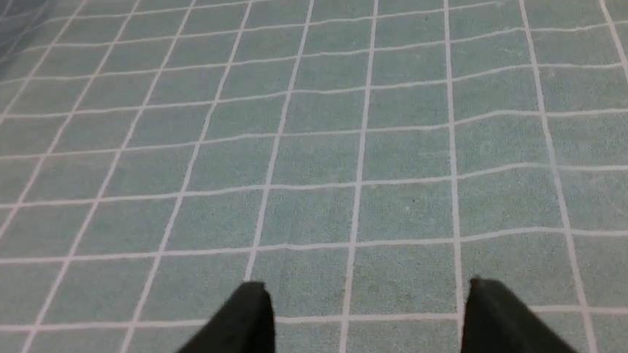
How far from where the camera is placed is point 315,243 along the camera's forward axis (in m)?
0.300

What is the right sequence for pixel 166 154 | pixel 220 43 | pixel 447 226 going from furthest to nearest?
pixel 220 43, pixel 166 154, pixel 447 226

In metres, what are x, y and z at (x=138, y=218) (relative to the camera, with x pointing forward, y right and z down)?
(0.335, -0.087, 0.020)

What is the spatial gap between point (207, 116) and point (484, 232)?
17.7cm

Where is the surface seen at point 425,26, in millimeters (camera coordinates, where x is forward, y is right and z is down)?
(410, 70, -94)

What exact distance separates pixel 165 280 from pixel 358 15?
0.223 m

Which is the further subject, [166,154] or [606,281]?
[166,154]

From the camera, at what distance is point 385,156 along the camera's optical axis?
0.332m

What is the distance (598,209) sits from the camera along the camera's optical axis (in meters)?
0.282

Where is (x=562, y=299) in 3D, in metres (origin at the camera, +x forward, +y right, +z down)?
(0.255, 0.097, 0.048)

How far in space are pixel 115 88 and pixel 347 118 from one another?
0.518ft

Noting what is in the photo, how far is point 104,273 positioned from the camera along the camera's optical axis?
0.312 meters

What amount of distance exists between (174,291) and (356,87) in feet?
0.513

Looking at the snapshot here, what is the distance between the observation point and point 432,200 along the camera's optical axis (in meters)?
0.305

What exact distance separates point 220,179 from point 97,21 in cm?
21.7

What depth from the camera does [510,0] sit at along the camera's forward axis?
0.413m

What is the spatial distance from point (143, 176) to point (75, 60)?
0.146 m

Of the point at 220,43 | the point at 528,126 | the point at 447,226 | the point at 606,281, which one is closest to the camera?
the point at 606,281

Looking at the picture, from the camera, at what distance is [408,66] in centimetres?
38.3

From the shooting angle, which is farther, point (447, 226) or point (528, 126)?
point (528, 126)

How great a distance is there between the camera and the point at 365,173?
0.326 m

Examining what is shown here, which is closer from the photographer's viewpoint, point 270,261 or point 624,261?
point 624,261

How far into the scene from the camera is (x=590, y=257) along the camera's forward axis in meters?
0.265
